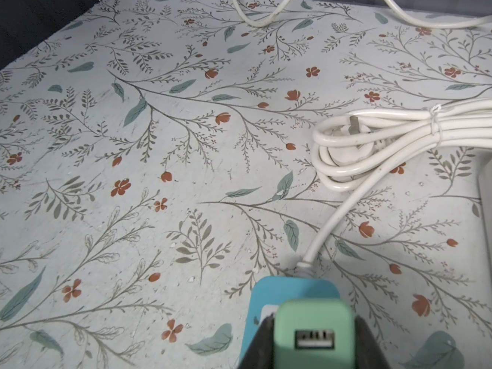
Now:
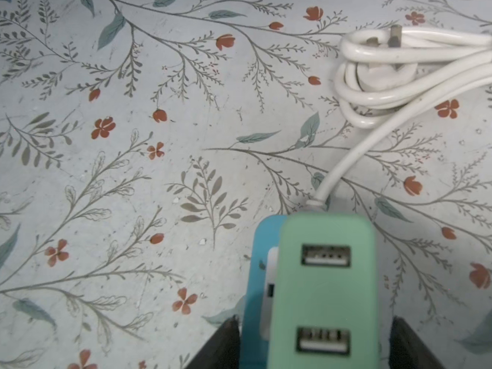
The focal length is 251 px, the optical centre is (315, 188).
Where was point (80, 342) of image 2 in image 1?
[82, 368]
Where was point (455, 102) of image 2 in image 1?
[403, 160]
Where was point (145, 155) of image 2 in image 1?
[151, 208]
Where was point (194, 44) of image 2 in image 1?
[199, 120]
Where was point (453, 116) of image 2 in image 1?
[401, 172]
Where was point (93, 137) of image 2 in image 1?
[112, 195]
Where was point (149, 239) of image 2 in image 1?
[148, 278]
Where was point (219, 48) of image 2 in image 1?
[218, 123]
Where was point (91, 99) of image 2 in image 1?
[114, 165]
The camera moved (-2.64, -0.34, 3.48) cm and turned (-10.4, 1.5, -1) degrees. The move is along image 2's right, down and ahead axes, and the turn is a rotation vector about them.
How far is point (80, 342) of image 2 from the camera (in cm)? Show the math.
Same point in image 1: (82, 368)
Lens distortion: small, but non-square pixels can throw off triangulation
Depth by eye: about 12.9 cm
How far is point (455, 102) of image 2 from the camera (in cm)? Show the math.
Same point in image 1: (403, 160)
Lens distortion: small
With the camera's turn undone = (403, 160) rotated by (10.4, -1.5, 1) degrees = (400, 114)
Disparity in x = 400 - 455 = -55 px
Pixels from centre = 400 - 315 = 85 px
Depth = (focal length * move right - pixels from centre * move ahead) / disparity = (251 * (-2.64) - 85 * 3.48) / (-55) = (-662.64 - 295.8) / (-55) = -958.44 / (-55) = 17.4 cm
